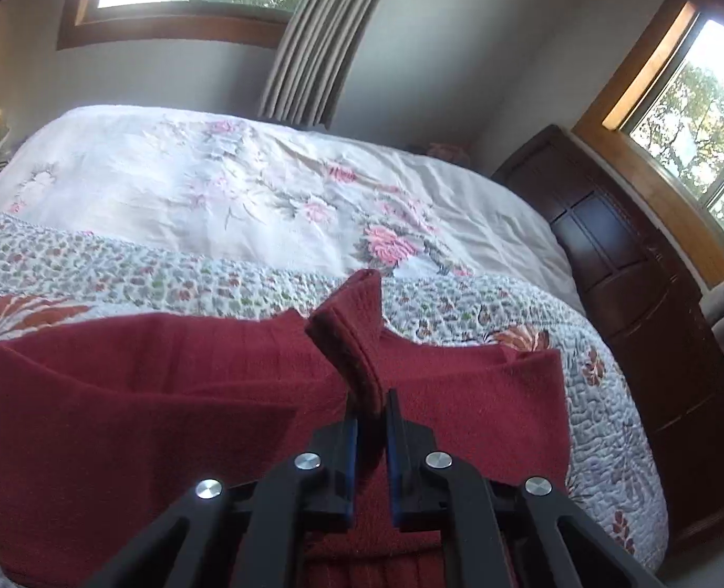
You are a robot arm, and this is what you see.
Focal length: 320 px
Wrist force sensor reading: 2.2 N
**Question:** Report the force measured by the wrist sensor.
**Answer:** The wrist sensor measures a force of 2.2 N.

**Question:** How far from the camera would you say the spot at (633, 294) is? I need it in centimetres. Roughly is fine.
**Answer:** 87cm

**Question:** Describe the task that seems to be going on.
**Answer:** Folding a garment on a bed

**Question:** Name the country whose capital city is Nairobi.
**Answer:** Kenya

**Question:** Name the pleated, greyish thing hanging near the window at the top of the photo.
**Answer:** A curtain

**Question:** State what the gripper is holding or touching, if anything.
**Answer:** The gripper is pinching a raised fold of dark red fabric.

